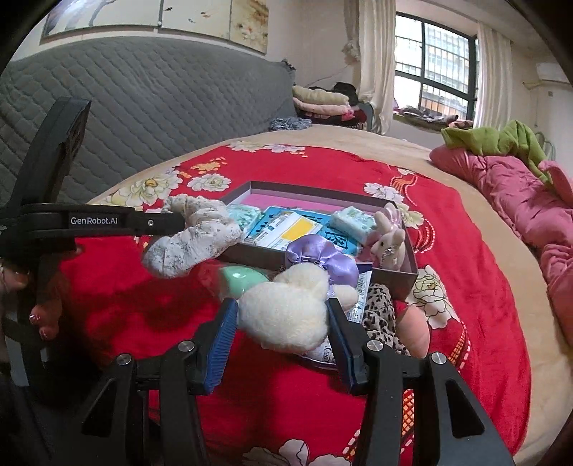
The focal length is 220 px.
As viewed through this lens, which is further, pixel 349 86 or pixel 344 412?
pixel 349 86

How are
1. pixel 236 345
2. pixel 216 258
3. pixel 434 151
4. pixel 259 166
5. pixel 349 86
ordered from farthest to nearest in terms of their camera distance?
1. pixel 349 86
2. pixel 434 151
3. pixel 259 166
4. pixel 216 258
5. pixel 236 345

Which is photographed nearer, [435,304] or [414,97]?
[435,304]

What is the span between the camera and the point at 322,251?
155 mm

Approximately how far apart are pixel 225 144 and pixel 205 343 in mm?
986

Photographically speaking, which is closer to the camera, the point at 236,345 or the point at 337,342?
the point at 337,342

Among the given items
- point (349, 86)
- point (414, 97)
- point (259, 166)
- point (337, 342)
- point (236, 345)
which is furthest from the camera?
point (414, 97)

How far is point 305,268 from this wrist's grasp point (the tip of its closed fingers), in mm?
28

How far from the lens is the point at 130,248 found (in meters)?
0.288

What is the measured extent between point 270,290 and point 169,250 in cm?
9.1

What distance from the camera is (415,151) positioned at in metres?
1.119

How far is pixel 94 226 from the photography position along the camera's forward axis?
0.312 ft

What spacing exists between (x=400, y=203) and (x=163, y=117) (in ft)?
2.724

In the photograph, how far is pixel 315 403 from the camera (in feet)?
0.468

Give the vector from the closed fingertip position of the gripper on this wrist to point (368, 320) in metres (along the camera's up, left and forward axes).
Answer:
(-0.026, -0.071, 0.040)

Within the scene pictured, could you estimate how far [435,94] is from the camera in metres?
2.222

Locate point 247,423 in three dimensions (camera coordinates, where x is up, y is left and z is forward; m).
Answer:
(-0.138, 0.027, 0.130)

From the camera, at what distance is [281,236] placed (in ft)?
0.977

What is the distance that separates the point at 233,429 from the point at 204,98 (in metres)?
1.091

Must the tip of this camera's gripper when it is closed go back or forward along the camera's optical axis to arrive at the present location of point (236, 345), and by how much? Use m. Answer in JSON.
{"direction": "forward", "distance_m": 0.060}

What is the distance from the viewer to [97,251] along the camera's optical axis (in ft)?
0.863

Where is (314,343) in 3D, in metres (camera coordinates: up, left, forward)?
(-0.048, -0.016, 0.101)

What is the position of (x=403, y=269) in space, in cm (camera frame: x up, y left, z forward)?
(-3.0, -15.3, 25.1)

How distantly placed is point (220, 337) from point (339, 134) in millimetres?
1433

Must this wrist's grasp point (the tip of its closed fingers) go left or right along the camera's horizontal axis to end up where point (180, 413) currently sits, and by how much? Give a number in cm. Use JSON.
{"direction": "left", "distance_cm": 2.9}

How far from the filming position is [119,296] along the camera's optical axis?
8.46 inches

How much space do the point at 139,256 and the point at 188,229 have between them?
17.4 cm
